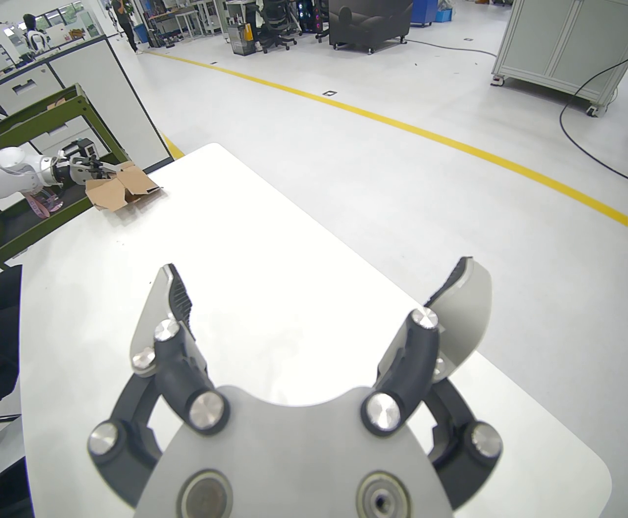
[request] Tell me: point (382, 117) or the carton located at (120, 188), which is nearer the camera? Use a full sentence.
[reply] Of point (382, 117) and the carton located at (120, 188), the camera is closer to the carton located at (120, 188).
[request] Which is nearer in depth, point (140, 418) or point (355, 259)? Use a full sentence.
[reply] Looking at point (140, 418) and point (355, 259), what sits nearer the lens is point (140, 418).
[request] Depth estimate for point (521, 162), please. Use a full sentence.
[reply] Along the camera's viewing axis, point (521, 162) is 1458 millimeters out.
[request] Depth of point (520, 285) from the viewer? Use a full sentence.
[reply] Relative to the camera, point (520, 285) sits at a depth of 953 millimeters.
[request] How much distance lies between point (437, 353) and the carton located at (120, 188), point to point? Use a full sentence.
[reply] The vector from point (437, 353) to the carton located at (120, 188) has a length of 714 millimeters.
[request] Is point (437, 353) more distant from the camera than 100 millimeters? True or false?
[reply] false
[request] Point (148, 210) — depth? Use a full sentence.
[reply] Seen from the camera, point (148, 210) lies at a depth of 547 millimeters.
